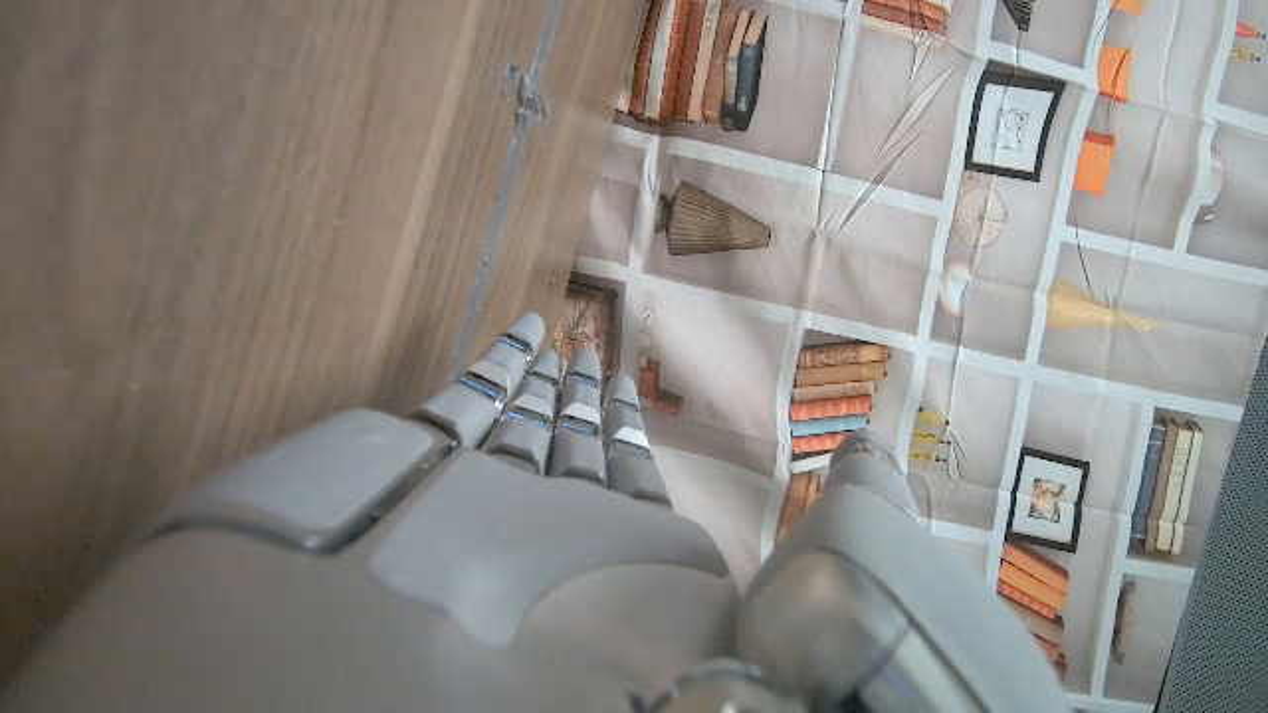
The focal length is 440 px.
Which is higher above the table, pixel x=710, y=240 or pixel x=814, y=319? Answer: pixel x=814, y=319
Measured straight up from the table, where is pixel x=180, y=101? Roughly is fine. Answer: 0 mm
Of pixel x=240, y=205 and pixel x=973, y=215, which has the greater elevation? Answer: pixel x=973, y=215
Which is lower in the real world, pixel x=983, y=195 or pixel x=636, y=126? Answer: pixel x=636, y=126
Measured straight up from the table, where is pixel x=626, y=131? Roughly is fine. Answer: 17 mm
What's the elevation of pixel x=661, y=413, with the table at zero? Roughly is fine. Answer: 141 mm
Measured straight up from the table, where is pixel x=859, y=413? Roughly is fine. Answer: 372 mm
